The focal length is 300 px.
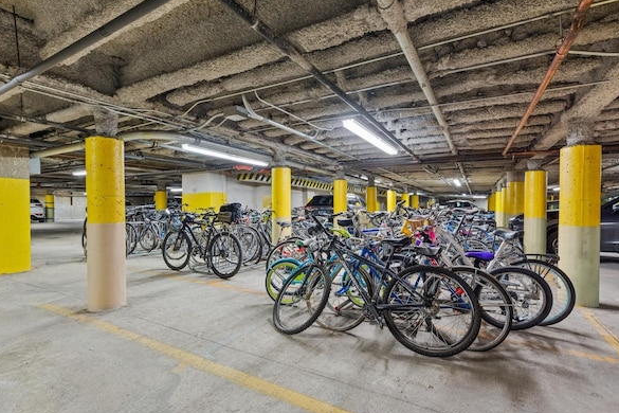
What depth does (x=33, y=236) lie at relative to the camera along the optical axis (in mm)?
10414

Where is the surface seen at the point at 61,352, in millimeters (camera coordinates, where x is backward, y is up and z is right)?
(-2272, -1128, -1921)

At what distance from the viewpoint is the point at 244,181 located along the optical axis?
11046mm

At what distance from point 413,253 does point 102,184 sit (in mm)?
3229

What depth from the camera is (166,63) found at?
9.07 ft

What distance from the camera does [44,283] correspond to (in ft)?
14.2

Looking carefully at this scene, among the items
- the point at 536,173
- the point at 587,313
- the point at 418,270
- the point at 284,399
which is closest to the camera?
the point at 284,399

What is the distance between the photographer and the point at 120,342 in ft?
8.04

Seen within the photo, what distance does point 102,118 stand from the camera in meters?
3.29

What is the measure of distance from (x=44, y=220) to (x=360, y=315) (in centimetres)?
2301

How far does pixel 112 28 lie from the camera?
1884mm

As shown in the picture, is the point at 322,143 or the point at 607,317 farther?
the point at 322,143

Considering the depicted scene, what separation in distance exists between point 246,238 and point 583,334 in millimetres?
4875

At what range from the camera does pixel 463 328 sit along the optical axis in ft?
8.84

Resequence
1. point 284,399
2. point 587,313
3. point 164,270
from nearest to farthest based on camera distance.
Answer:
point 284,399 → point 587,313 → point 164,270

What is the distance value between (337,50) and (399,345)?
7.99ft

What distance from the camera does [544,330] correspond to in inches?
110

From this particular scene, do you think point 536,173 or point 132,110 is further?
point 536,173

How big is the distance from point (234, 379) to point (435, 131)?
4725 mm

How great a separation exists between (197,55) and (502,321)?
3524 millimetres

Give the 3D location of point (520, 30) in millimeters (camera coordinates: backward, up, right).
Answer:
(-2348, 1308, 1562)

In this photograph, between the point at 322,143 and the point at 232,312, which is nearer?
the point at 232,312

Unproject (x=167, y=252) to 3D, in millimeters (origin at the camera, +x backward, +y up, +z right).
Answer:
(-5506, -851, -2620)
